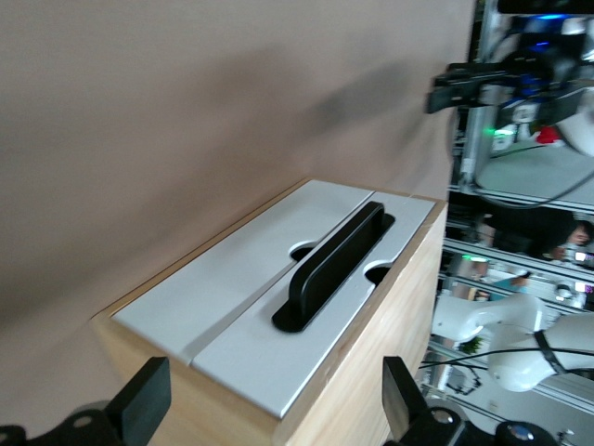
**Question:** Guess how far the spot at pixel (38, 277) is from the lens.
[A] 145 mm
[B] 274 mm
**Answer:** B

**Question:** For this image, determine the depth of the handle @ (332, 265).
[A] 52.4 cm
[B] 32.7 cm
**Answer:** B

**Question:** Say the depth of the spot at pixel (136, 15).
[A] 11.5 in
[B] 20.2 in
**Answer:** A

